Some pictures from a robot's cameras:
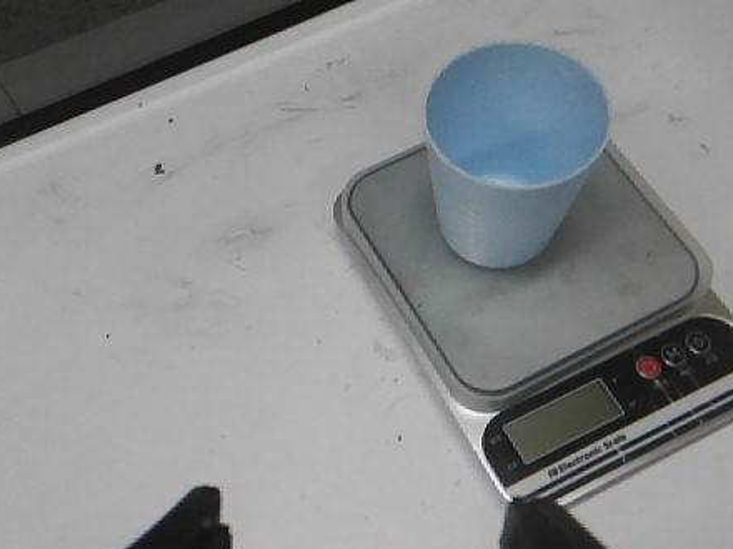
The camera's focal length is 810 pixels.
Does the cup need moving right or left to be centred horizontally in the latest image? left
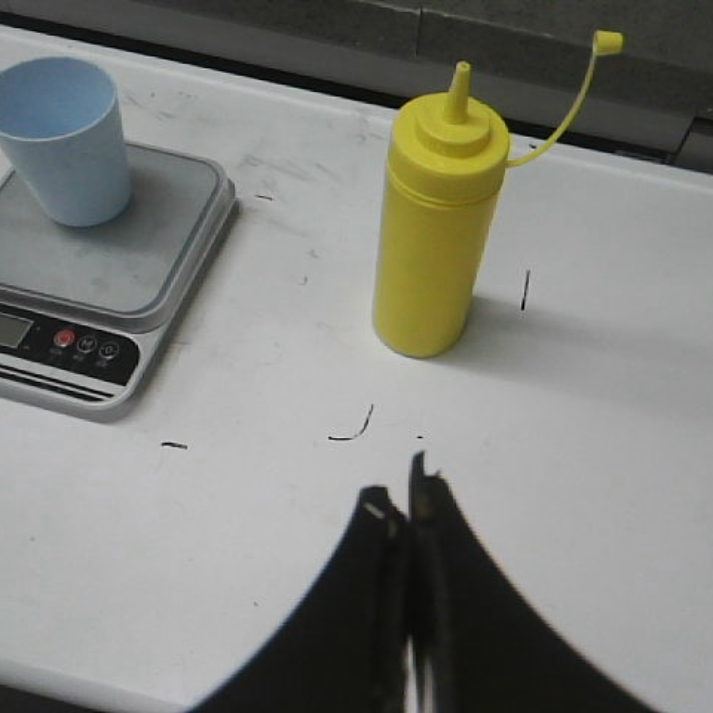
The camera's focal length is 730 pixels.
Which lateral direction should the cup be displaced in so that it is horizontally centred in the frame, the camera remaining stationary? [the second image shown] right
